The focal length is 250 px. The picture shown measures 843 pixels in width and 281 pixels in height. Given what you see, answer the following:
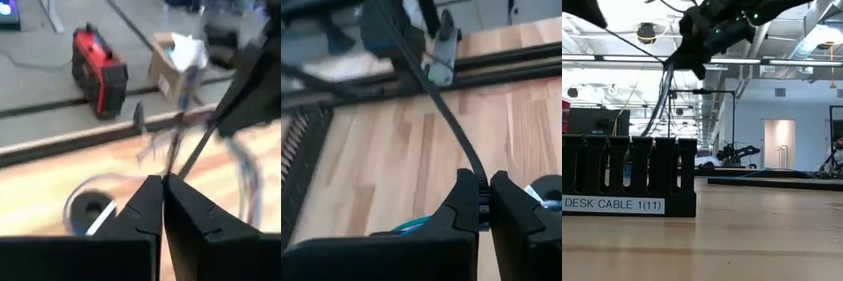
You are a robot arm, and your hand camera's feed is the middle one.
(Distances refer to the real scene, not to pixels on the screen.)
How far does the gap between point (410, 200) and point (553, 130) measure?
0.233 metres

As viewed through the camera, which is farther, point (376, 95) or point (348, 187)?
point (376, 95)

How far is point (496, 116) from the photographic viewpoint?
1.304 feet

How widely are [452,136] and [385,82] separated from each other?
0.202 meters

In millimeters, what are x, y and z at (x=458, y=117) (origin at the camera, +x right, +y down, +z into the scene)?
(64, -39, 423)

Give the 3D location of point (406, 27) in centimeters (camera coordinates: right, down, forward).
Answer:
(-2.3, -18.4, 41.9)

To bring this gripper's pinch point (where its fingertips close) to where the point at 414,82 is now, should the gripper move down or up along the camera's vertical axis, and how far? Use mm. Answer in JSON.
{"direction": "up", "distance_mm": 127}

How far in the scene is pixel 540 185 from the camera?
0.922 feet

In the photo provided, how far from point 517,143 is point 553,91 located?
0.118 m

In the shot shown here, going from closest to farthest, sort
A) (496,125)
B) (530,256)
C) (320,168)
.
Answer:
1. (530,256)
2. (496,125)
3. (320,168)

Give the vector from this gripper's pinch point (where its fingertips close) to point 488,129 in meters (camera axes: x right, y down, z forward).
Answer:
(0.079, -0.035, 0.282)

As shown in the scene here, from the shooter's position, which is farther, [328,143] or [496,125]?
[328,143]

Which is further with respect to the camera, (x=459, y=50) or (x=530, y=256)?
(x=459, y=50)

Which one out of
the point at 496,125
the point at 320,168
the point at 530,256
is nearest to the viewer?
the point at 530,256

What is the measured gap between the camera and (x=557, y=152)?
1.076 feet

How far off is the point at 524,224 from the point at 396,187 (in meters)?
0.339

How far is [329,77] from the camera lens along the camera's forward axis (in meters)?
0.613

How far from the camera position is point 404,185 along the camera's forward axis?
38.7 centimetres

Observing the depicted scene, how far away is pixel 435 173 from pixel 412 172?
0.038 m

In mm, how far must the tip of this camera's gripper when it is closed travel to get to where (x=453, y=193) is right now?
32

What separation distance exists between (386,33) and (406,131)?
0.519ft

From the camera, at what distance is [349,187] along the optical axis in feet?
1.377

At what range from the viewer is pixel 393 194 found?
0.384 meters

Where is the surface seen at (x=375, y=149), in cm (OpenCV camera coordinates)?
(-7.5, 1.5, 44.5)

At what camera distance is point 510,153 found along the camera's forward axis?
0.353 meters

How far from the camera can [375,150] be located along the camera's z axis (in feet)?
1.458

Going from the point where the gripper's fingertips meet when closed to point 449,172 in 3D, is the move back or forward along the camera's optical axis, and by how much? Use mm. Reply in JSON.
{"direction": "forward", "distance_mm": 265}
